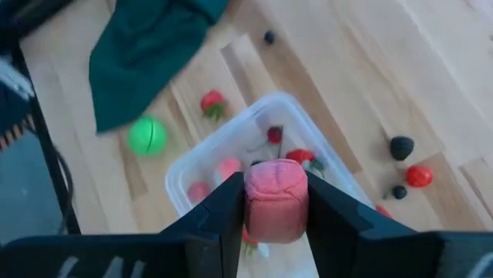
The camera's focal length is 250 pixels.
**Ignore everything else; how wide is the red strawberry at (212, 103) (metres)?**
0.035 m

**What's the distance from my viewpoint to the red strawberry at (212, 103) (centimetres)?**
32.9 cm

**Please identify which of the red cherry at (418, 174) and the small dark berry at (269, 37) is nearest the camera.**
the red cherry

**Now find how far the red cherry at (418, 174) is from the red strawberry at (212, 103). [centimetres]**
25.2 cm

